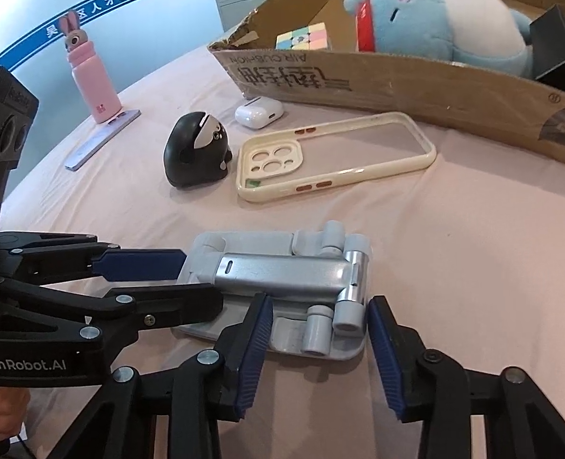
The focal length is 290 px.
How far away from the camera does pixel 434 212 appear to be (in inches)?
6.34

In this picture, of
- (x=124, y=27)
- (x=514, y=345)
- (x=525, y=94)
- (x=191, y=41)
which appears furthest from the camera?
(x=191, y=41)

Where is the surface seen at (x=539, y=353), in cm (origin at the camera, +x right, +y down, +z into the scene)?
(11.9, 6.1, 8.9)

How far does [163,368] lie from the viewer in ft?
0.45

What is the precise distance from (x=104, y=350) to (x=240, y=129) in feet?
0.83

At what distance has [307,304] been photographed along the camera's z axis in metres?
0.12

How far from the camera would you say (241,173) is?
0.720 feet

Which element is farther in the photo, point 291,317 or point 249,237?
point 249,237

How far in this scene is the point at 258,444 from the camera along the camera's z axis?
0.339 ft

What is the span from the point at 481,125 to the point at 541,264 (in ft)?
0.42

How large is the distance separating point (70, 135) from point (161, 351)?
2.085 feet

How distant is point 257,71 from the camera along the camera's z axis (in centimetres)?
26.8

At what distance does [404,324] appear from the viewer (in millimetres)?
124

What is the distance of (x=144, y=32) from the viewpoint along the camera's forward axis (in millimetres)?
1112

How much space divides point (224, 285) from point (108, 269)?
7.1cm

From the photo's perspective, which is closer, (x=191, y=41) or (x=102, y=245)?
(x=102, y=245)

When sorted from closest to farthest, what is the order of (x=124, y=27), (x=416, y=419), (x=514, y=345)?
(x=416, y=419)
(x=514, y=345)
(x=124, y=27)

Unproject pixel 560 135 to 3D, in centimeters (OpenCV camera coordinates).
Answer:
(20.8, -7.1, 13.7)

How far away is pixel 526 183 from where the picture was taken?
15.4 centimetres

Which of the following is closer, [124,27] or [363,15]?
[363,15]

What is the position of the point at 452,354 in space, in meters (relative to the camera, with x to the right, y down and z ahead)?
(0.075, 0.058, 0.107)

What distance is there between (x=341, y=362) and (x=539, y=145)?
0.22m

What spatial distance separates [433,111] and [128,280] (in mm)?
253
